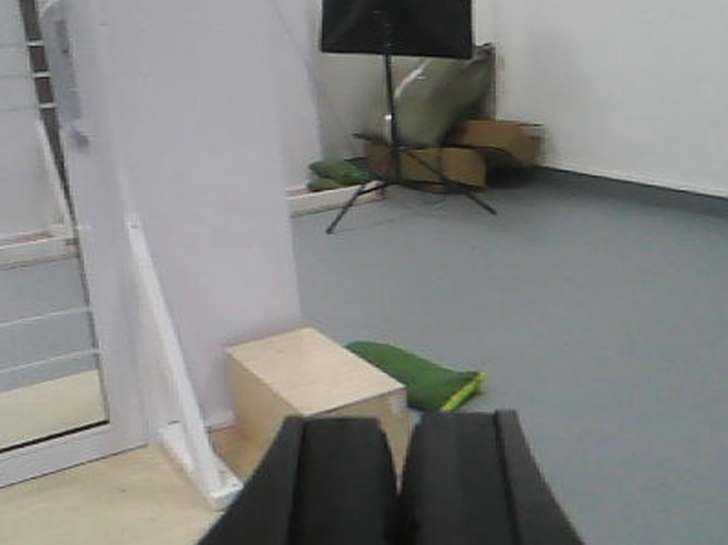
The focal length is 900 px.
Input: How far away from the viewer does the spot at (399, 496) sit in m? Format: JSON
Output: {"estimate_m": 0.11}
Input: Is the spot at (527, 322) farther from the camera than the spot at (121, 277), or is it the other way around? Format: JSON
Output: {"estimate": "spot at (527, 322)"}
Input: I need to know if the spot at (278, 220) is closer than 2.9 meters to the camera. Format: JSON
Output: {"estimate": true}
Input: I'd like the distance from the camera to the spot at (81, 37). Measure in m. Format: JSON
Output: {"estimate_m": 1.99}
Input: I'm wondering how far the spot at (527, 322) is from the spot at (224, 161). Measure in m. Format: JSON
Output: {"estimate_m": 1.20}
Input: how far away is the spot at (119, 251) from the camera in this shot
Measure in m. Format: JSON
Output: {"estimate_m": 2.12}
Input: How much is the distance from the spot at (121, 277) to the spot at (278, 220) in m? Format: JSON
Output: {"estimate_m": 0.41}
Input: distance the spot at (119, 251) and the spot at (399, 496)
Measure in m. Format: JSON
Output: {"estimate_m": 2.09}
